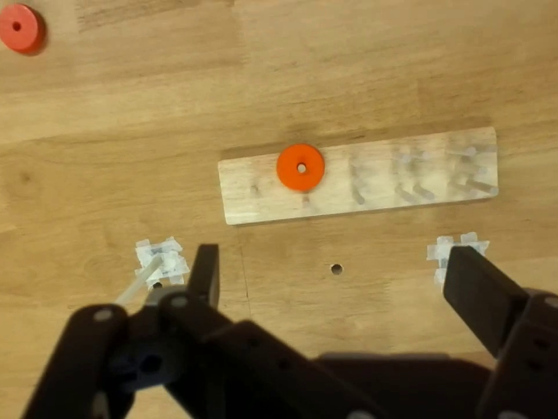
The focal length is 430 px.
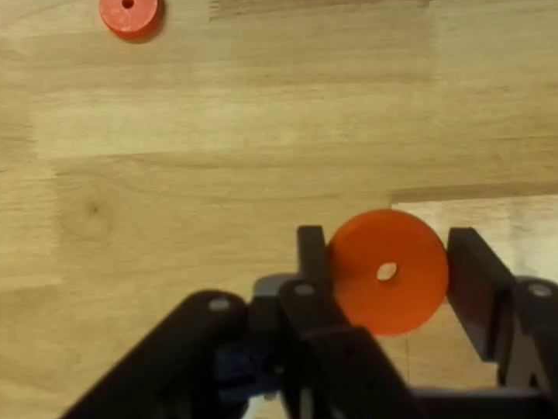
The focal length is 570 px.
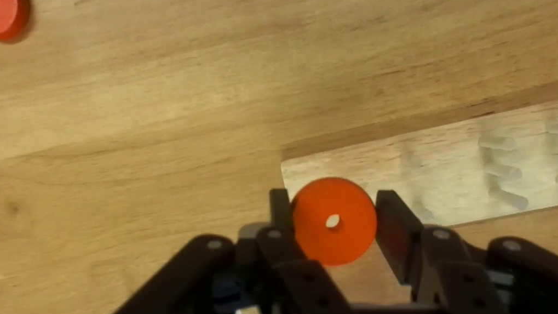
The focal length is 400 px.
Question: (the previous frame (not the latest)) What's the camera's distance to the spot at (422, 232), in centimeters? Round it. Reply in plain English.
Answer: The z-distance from the camera to the spot at (422, 232) is 16 centimetres.

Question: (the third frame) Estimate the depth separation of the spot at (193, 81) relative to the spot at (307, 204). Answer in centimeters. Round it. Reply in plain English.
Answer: The camera's distance to the spot at (193, 81) is greater than its distance to the spot at (307, 204) by 7 centimetres.

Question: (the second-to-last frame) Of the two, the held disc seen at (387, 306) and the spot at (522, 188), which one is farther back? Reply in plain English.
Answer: Measured from the camera, the farther of the held disc seen at (387, 306) and the spot at (522, 188) is the spot at (522, 188).

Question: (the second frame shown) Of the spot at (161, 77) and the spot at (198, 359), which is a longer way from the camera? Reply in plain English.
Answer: As for the spot at (161, 77) and the spot at (198, 359), the farther away is the spot at (161, 77).

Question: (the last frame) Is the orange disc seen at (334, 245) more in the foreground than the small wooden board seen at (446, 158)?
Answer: yes

